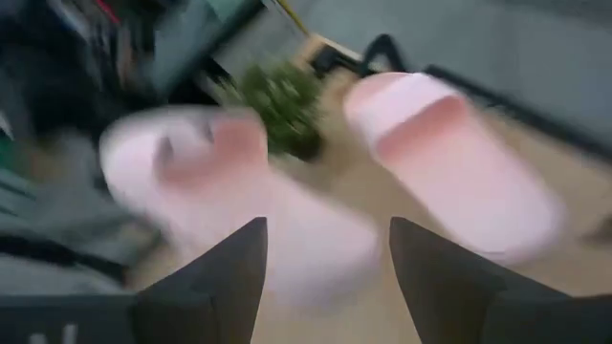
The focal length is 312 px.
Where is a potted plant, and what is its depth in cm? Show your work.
Pixel: (279, 110)
Opposite edges: (278, 64), (280, 152)
Size in pixels = sqrt((280 - 278)^2 + (152 - 64)^2) = 88 px
Physical size ≈ 14.1 cm
Distance = focal length * physical size / size in pixels = 312 * 14.1 / 88 = 50.0 cm
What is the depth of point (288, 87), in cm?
46.7
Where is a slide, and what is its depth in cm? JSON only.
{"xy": [193, 181], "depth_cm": 22.0}
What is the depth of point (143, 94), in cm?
30.9
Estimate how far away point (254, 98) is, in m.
0.468
